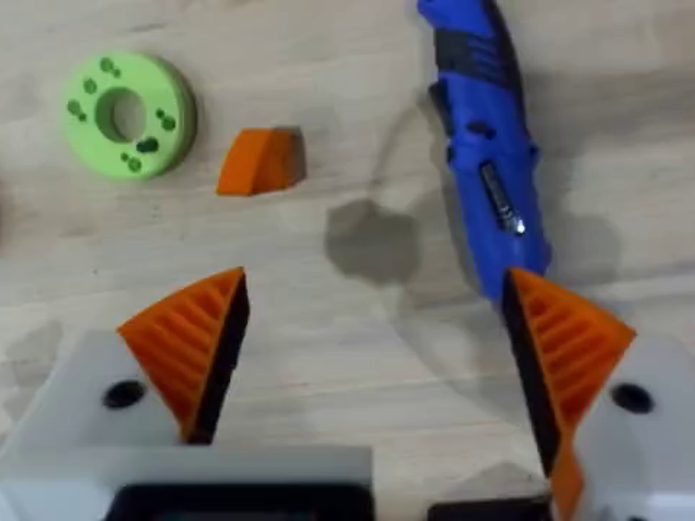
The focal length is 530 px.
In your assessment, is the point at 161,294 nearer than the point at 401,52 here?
No

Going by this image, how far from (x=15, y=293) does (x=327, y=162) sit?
0.271 m

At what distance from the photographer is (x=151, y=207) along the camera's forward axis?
1.292 ft

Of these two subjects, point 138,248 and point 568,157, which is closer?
point 568,157

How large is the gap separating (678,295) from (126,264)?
0.391 m

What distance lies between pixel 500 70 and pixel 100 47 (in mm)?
277

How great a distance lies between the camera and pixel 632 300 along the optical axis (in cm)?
35.1

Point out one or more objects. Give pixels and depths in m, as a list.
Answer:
- wedge [261,161]: 0.303 m
- screwdriver [487,145]: 0.310 m

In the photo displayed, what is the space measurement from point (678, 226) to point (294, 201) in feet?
0.840

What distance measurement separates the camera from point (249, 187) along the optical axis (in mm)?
288

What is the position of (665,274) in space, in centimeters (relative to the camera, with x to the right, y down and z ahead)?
(21.1, 0.9, 34.4)

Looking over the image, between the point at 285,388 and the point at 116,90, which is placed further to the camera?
the point at 285,388

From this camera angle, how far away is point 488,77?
0.306 m

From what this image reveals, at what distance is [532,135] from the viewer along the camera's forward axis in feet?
1.123

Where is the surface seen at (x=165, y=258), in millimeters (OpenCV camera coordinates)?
(-135, -2, 399)

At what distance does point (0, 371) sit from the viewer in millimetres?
440

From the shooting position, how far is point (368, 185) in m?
0.366

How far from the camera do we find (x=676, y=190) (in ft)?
1.095
